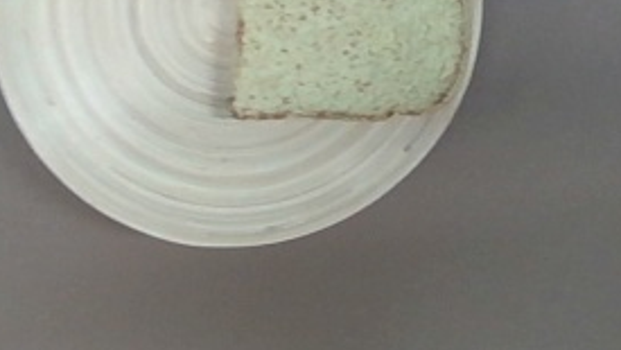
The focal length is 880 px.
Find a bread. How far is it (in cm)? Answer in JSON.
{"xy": [355, 25], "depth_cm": 53.9}
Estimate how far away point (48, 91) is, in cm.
53.5
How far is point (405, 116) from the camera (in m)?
0.561
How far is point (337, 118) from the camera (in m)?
0.552
